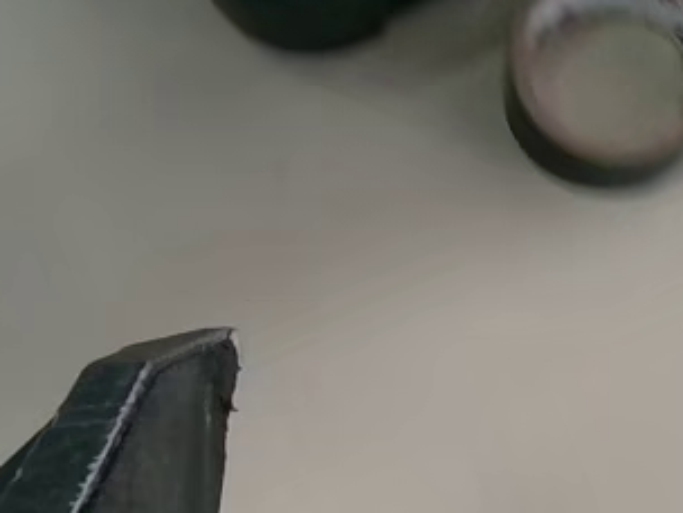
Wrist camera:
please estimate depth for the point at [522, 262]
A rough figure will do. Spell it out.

Eight inches.

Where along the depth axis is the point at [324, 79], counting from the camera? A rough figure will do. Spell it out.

Eight inches.

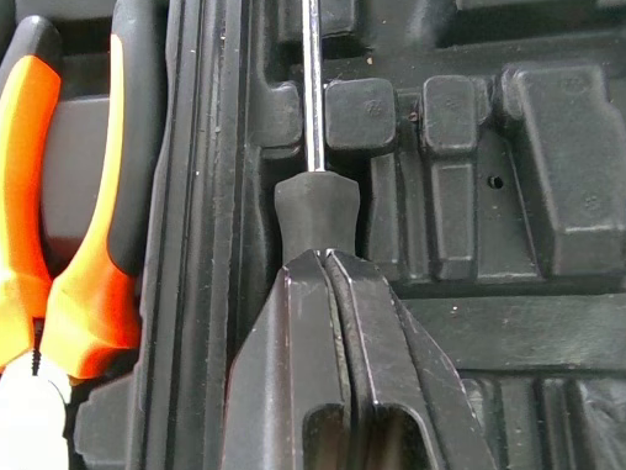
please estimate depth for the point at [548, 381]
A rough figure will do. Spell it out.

Four inches.

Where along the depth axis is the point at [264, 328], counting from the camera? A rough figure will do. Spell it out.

Three inches.

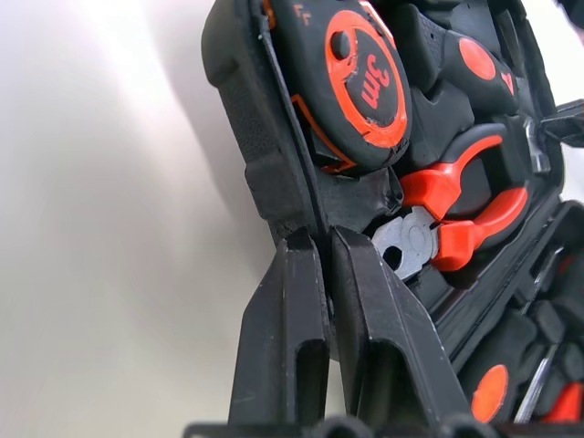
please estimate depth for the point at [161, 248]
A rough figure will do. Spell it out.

Four inches.

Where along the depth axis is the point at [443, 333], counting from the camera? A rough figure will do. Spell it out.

Five inches.

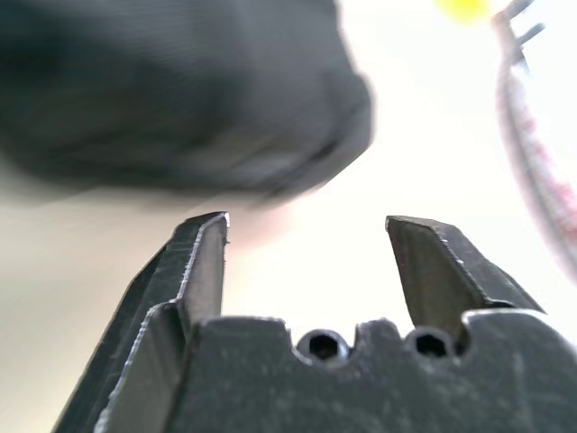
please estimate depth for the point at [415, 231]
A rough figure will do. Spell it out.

Three inches.

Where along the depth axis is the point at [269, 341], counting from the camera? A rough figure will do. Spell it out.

Two inches.

